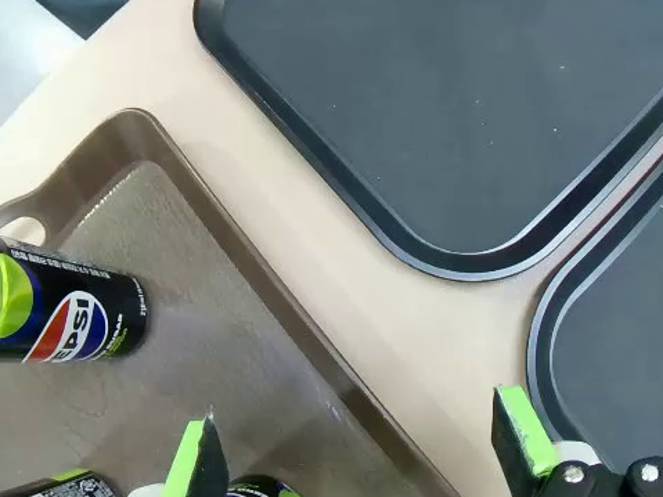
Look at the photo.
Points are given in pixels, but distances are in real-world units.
- How far does the spot at (370, 162) sit from the spot at (87, 76)? Tell me briefly.
- Approximately 200 millimeters.
- Estimate the camera's range to the spot at (187, 71). Tell me briefly.
- Somewhere near 283 millimeters.
- which is deeper the spot at (87, 76) or the spot at (526, 148)
Answer in a sentence.
- The spot at (87, 76) sits farther back.
